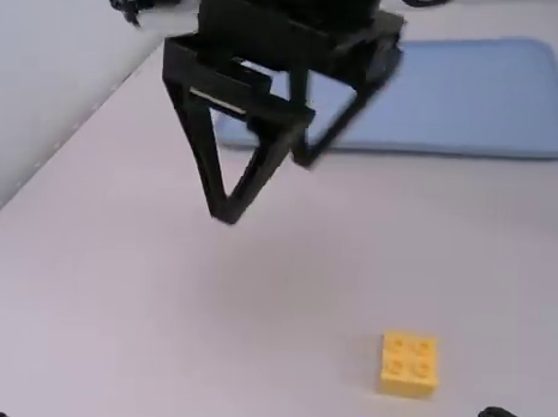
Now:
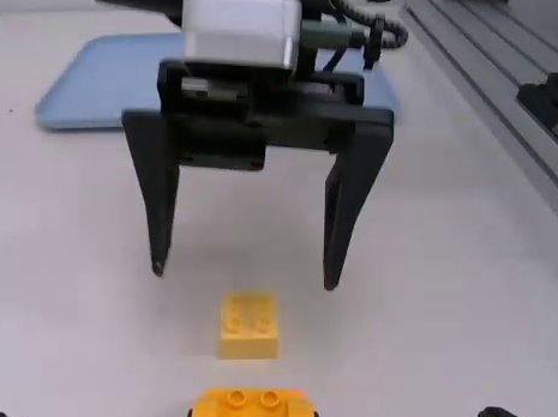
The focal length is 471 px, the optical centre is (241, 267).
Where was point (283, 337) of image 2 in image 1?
[441, 384]
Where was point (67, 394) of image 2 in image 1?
[246, 404]
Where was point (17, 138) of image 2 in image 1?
hidden
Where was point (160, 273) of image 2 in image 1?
moved
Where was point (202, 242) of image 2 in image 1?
[365, 275]
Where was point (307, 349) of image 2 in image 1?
[463, 397]
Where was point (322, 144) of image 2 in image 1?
moved
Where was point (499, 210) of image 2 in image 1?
out of view
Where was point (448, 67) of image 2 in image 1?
out of view
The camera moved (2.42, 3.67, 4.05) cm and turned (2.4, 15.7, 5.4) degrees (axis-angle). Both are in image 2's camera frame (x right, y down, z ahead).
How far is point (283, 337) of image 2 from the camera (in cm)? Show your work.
Same point in image 1: (441, 384)
Lens distortion: small
Corrected for the turn = (441, 384) rotated by (-2.4, -15.7, -5.4) degrees = (313, 383)
Disparity in y = 383 − 337 = 46 px
Pixels from centre = 383 − 267 = 116 px
Depth = (focal length × move down − pixels from centre × move ahead) ÷ disparity = (471 × 3.67 − 116 × 4.05) ÷ 46 = (1728.57 − 469.8) ÷ 46 = 1258.77 ÷ 46 = 27.4 cm
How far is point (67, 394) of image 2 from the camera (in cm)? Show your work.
Same point in image 1: (246, 404)
Lens distortion: small
Corrected for the turn = (246, 404) rotated by (-2.4, -15.7, -5.4) degrees = (128, 436)
Disparity in x = 128 − 67 = 61 px
Pixels from centre = 128 − 241 = -113 px
Depth = (focal length × move right − pixels from centre × move ahead) ÷ disparity = (471 × 2.42 − (-113) × 4.05) ÷ 61 = (1139.82 − (-457.65)) ÷ 61 = 1597.47 ÷ 61 = 26.2 cm
